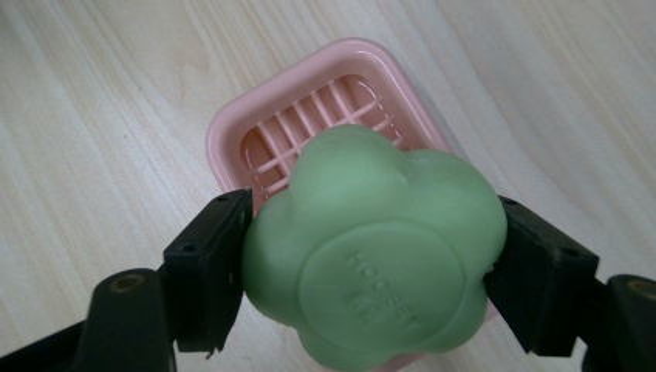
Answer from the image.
<question>Estimate how far the pink soap dish at pixel (232,132) lies from pixel (529,22) in the physical scene. A rough figure will do.</question>
<answer>15 centimeters.</answer>
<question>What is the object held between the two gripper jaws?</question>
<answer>It is a flower-shaped bar that looks like soap.</answer>
<question>So how far away from us is pixel (529,22) in this picture? A rough figure will do.</question>
<answer>16 centimeters.</answer>
<question>From the camera, how far is the pale green flower-shaped bar at pixel (375,259)? A rough figure will do.</question>
<answer>7 centimeters.</answer>
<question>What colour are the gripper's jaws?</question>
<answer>The gripper's jaws are black.</answer>
<question>what depth is the pink soap dish at pixel (232,132) at
A rough figure will do.</question>
<answer>14 centimeters.</answer>
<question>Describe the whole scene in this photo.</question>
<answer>A black gripper holds a pale green, flower-shaped bar with raised lettering on its face. Beneath it is a pink dish with a slatted grid, resting on a light wood-grain surface.</answer>
